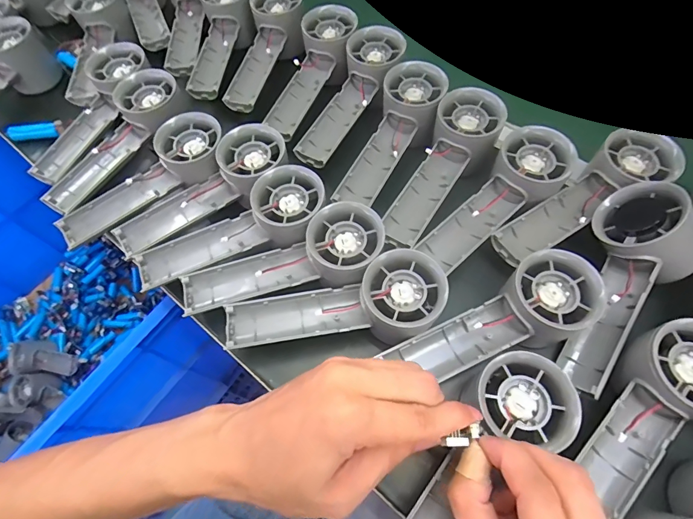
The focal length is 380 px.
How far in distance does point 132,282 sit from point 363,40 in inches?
26.21

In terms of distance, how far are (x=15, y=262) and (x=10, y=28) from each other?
0.499m

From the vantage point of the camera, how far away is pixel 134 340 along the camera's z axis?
414 mm

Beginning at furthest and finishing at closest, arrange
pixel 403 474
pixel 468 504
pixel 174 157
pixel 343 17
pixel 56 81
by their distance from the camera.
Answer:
pixel 56 81
pixel 343 17
pixel 174 157
pixel 403 474
pixel 468 504

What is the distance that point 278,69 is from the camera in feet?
1.385

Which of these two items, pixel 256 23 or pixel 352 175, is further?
pixel 256 23

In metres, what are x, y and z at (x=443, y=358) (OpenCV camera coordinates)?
(0.069, 0.070, 0.272)

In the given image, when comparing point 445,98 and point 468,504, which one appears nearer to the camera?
point 468,504

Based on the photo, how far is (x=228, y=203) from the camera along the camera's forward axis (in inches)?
12.90

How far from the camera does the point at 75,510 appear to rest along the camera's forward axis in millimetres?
216

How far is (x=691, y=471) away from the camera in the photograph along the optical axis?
0.800 ft

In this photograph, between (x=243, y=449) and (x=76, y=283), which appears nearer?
(x=243, y=449)

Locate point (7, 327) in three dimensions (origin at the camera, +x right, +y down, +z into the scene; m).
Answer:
(-0.649, 0.131, 0.733)

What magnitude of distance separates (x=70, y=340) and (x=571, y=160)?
83.2 cm

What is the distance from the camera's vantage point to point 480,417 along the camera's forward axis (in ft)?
0.698

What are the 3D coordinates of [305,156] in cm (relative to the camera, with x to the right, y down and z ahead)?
(-3.8, -9.6, 35.6)

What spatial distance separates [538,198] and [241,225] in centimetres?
24.5

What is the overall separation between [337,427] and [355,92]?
1.066 ft

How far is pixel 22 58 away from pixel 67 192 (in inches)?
8.03

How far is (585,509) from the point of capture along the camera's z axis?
169mm

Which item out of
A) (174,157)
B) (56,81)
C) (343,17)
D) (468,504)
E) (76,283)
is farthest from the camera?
(76,283)

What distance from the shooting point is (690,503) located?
23.1 centimetres

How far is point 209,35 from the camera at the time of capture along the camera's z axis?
0.426 metres
